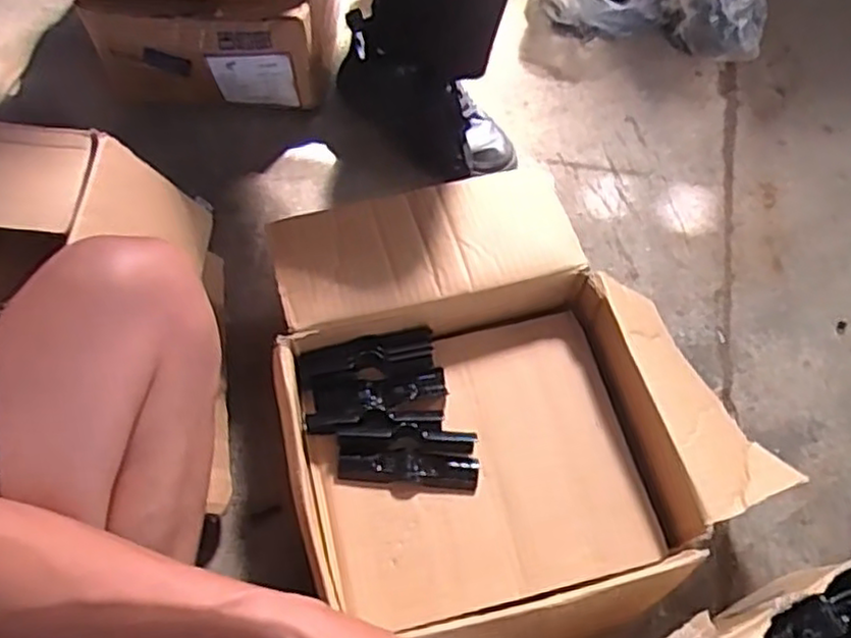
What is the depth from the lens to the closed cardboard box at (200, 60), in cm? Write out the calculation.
Edge pixels: (94, 49), (321, 54)
Physical size parallel to the image plane ≈ 28.2 cm
Apparent size = √((321 − 94)² + (54 − 49)²) = 227 px
Focal length ≈ 720 px
Distance = focal length × physical size ÷ apparent size = 720 × 28.2 ÷ 227 = 89.4 cm
